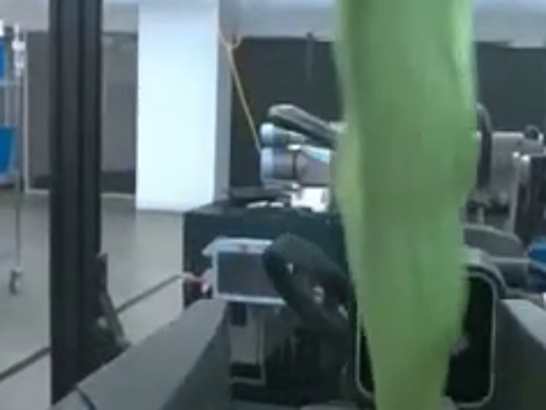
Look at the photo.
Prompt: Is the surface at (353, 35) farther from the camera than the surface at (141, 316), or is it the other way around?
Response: surface at (141, 316)

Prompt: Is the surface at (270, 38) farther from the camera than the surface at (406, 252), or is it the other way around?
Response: surface at (270, 38)

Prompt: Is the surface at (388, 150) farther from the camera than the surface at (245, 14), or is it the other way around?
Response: surface at (245, 14)

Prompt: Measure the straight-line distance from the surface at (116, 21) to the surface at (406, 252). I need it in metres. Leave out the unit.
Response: 5.63

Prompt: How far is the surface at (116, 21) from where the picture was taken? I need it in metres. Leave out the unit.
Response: 5.43

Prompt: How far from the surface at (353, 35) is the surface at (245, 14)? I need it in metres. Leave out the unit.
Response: 5.32

